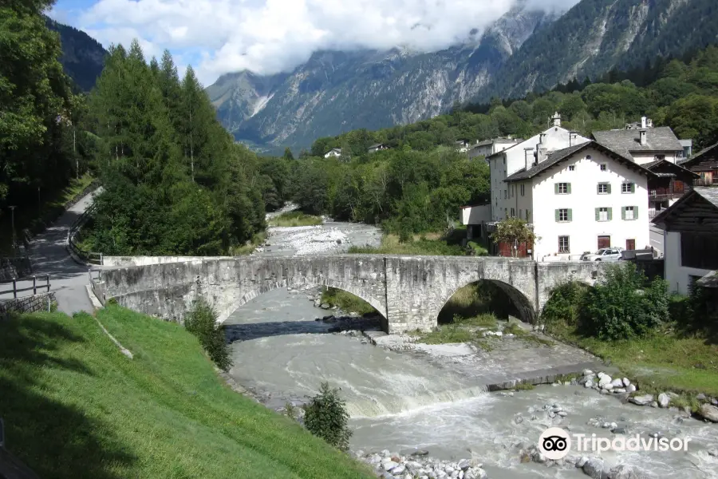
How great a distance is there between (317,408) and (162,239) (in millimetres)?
20836

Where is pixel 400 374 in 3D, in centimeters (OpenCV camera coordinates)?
(168, 553, 2408)

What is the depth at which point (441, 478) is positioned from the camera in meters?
15.4

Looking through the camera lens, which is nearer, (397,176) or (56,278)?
(56,278)

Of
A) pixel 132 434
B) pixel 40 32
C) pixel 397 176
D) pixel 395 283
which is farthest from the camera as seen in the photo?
pixel 397 176

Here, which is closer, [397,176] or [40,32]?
[40,32]

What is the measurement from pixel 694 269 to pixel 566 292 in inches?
234

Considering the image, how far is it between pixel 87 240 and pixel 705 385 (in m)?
31.7

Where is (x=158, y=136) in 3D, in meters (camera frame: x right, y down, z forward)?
(-11.63, -5.99, 34.12)

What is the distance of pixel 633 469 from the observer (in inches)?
620

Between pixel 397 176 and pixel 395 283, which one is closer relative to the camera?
pixel 395 283

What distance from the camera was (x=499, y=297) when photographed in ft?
112

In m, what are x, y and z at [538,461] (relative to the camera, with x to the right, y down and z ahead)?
(5.06, 6.25, 16.62)

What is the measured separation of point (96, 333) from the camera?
16.4 metres

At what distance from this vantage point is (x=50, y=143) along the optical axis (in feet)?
124

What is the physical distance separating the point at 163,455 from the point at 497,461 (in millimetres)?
10798

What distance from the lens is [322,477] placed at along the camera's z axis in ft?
38.8

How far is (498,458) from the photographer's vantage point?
1686 centimetres

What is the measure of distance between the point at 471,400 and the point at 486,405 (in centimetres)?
69

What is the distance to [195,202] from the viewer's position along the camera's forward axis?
119ft

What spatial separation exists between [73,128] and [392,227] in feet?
109

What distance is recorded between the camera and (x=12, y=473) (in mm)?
4953

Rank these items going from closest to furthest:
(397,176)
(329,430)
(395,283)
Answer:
(329,430) → (395,283) → (397,176)
